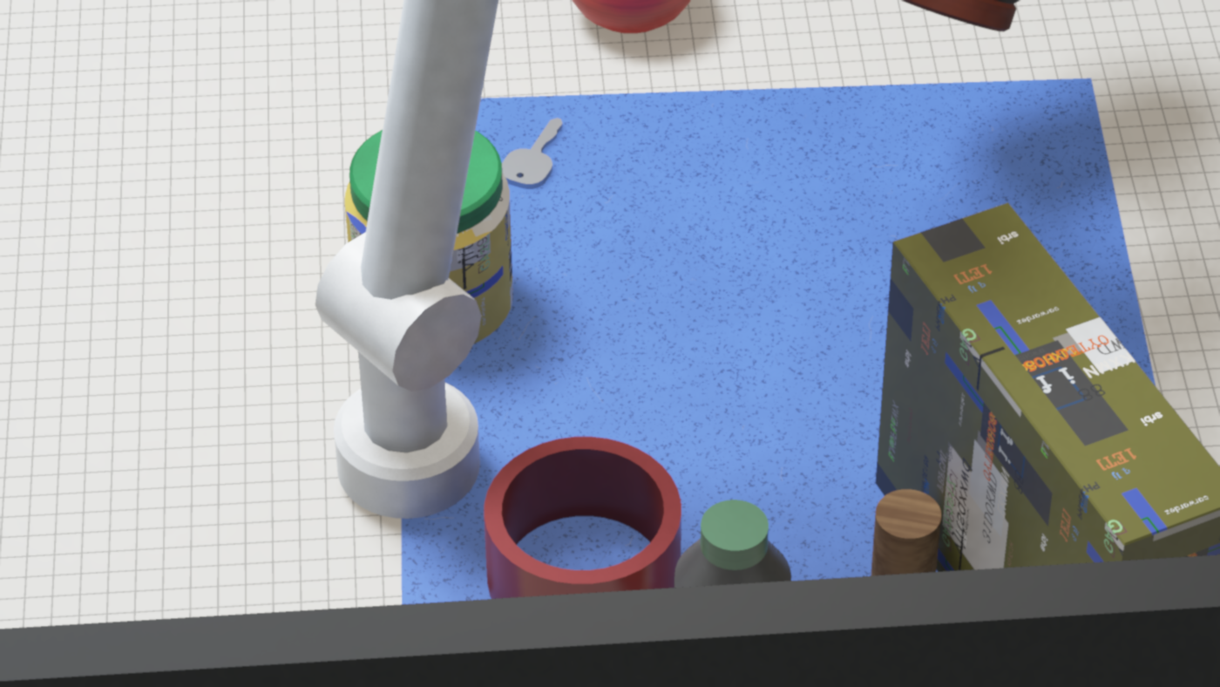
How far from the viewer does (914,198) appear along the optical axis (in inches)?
73.33

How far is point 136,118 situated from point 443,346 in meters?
0.349

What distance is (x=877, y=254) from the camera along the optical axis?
183.3cm

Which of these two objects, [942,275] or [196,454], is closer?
[942,275]

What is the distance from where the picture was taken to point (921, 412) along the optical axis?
163.5 cm

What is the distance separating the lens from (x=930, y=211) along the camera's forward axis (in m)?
1.855

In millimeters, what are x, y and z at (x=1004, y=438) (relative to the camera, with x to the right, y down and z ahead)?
(174, 42, 1555)

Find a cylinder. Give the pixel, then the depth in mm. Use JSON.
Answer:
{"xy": [905, 533], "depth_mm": 1634}

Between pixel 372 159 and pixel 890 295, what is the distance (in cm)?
28.3

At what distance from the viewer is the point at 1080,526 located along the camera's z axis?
4.950 ft

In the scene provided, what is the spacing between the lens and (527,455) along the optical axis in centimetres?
166.9

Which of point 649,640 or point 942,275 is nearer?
point 649,640

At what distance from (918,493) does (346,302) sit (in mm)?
282

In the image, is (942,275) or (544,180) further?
(544,180)

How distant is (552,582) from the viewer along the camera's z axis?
63.62 inches

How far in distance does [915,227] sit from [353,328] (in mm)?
355

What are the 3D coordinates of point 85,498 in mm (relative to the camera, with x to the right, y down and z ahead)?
(-255, 75, 1717)

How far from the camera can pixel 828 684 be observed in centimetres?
105.8
